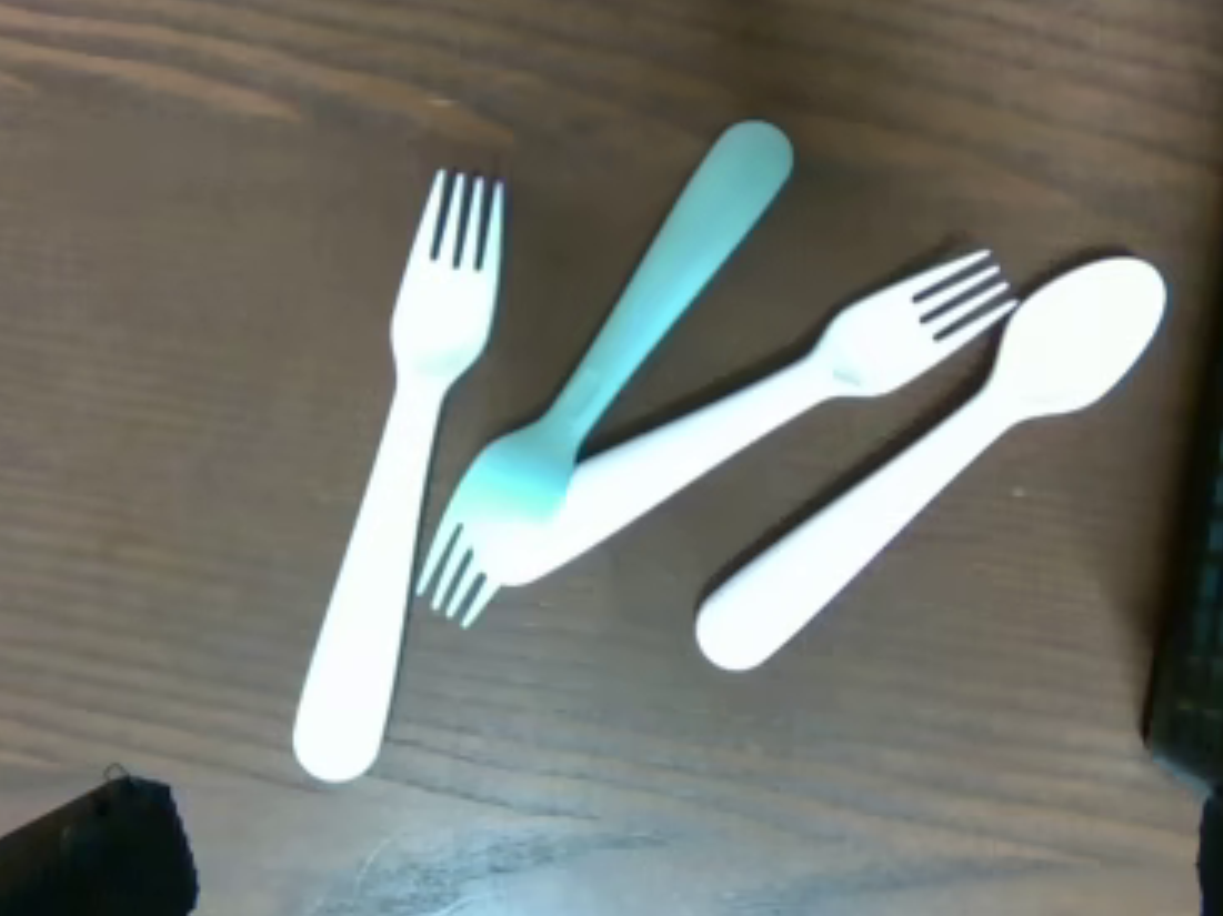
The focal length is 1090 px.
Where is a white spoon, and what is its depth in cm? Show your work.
Pixel: (1084, 324)
Opposite edges: (723, 666), (1150, 269)
Size in pixels = √((1150 - 723)² + (666 - 269)²) = 583 px
True size ≈ 16.2 cm
Depth = focal length · true size / size in pixels = 1090 · 16.2 / 583 = 30.3 cm
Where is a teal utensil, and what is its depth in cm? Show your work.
Pixel: (514, 487)
Opposite edges: (434, 594), (782, 134)
Size in pixels = √((782 - 434)² + (594 - 134)²) = 577 px
True size ≈ 15.9 cm
Depth = focal length · true size / size in pixels = 1090 · 15.9 / 577 = 30.0 cm
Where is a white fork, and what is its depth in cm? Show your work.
Pixel: (454, 261)
Opposite edges: (320, 779), (481, 177)
Size in pixels = √((481 - 320)² + (779 - 177)²) = 623 px
True size ≈ 16.7 cm
Depth = focal length · true size / size in pixels = 1090 · 16.7 / 623 = 29.2 cm
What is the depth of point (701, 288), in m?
0.301
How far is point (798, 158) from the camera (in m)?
0.307
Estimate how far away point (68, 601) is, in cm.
28.3
